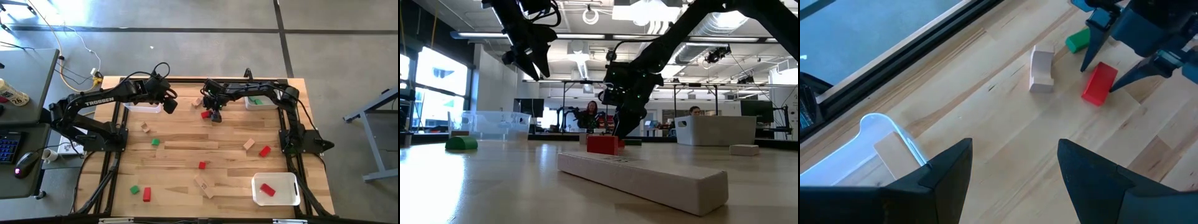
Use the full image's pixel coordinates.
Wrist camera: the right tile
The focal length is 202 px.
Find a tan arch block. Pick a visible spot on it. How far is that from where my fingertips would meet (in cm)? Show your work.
Where the fingertips would meet: pixel (1019, 149), depth: about 11.0 cm
Tan arch block: pixel (1041, 69), depth: about 30.3 cm
Ahead = object depth - fingertip depth = 30.3 - 11.0 = 19.3 cm
Right of the fingertips: about 5.2 cm
Down from the fingertips: about -8.7 cm
Total distance = sqrt(ahead^2 + right^2 + down^2) = sqrt(19.3^2 + 5.2^2 + (-8.7)^2) = 21.8 cm
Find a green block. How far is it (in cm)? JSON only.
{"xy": [1078, 40], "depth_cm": 31.4}
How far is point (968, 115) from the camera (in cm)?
29.1
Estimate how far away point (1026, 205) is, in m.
0.263
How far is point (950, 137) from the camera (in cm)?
28.2
